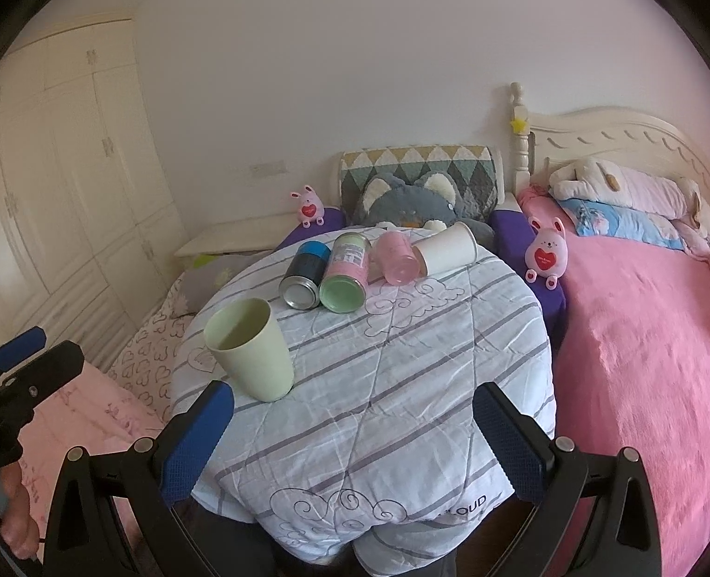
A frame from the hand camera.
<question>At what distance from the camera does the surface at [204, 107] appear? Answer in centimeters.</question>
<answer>About 132.6 centimeters.</answer>
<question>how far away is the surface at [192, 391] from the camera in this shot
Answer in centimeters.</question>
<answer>About 32.4 centimeters.</answer>
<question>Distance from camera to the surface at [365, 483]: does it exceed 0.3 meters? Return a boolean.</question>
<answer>False</answer>
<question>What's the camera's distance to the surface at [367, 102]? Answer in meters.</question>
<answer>About 1.130 meters.</answer>
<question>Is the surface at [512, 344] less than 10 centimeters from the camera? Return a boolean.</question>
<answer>False</answer>
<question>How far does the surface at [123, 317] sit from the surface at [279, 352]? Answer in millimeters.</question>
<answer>About 1898 millimeters.</answer>
